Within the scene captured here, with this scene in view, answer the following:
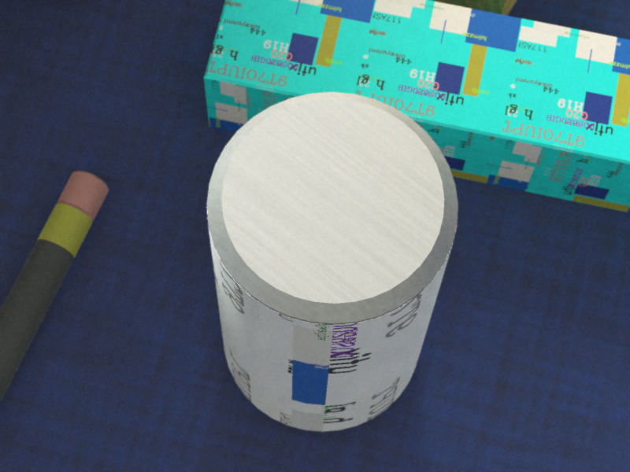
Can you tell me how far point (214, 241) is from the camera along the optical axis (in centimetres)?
37.4

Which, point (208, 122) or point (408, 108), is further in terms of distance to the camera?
point (208, 122)

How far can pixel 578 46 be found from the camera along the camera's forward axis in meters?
0.49

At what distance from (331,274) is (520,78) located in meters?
0.15

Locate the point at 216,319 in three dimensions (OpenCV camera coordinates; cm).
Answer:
(-3.4, 2.9, 49.0)

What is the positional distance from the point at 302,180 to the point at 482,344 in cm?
13.7

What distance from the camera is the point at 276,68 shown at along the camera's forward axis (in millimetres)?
482

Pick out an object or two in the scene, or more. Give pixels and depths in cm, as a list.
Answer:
- can [328, 256]: 36.9 cm

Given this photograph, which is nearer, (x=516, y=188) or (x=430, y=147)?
(x=430, y=147)

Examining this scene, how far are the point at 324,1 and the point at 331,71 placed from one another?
0.03 meters

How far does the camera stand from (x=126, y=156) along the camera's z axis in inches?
20.16

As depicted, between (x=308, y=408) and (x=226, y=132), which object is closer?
(x=308, y=408)

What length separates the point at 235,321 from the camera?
0.41 m

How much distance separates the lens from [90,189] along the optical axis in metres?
0.49

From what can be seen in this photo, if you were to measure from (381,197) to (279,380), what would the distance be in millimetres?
79

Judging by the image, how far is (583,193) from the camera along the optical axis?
0.50 metres

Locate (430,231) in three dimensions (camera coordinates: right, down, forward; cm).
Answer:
(3.0, -0.1, 37.2)

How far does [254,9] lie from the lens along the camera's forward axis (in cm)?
49.1
